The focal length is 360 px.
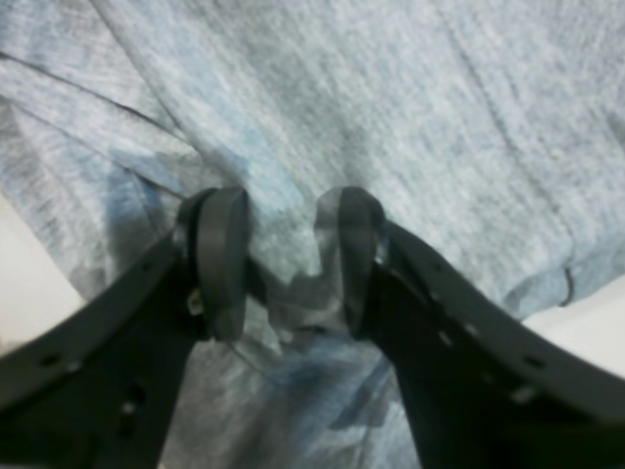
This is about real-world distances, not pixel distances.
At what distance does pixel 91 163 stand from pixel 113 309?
0.061 m

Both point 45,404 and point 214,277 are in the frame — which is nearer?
point 45,404

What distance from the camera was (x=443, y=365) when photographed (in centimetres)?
6.8

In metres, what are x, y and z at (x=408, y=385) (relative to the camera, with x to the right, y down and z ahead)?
(0.022, 0.035, 0.082)

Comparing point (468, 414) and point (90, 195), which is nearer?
point (468, 414)

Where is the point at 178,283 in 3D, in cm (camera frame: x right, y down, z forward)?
(-3.2, 1.2, 8.5)

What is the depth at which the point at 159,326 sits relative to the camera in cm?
7.7

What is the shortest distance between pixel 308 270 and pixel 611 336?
4.51 inches

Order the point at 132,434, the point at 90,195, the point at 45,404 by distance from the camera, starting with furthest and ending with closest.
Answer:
1. the point at 90,195
2. the point at 132,434
3. the point at 45,404

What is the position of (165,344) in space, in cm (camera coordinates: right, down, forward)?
(-3.3, 2.4, 7.9)

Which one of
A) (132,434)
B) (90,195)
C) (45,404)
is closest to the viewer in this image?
(45,404)

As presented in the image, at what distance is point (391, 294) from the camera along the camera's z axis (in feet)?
0.272

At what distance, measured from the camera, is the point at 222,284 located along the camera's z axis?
0.085 m

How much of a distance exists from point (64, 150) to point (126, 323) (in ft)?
0.235

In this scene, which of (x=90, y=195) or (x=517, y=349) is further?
(x=90, y=195)

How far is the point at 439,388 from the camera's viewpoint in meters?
0.070

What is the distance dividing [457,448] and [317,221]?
0.215 feet

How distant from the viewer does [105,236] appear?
10.7 cm

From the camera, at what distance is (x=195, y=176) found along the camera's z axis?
0.106 metres

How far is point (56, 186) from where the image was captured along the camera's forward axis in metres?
0.107

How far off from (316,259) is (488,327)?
5.6cm

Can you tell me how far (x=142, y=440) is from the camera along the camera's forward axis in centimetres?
7.3
